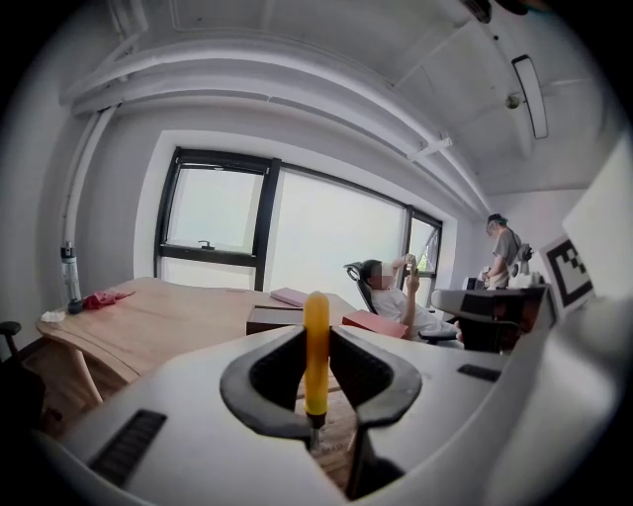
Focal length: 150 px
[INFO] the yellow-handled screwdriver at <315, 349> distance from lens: 9.5 cm.
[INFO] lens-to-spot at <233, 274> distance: 118.7 cm.
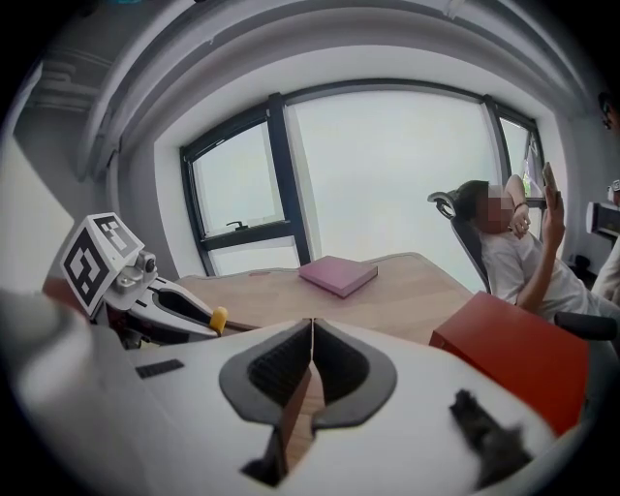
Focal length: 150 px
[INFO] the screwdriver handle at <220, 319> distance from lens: 14.7 cm.
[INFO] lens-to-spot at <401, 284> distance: 35.8 cm.
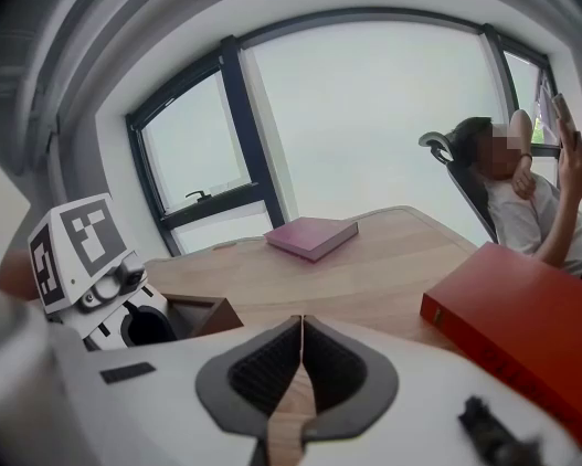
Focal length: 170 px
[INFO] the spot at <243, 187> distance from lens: 91.0 cm.
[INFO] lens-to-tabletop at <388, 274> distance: 23.9 cm.
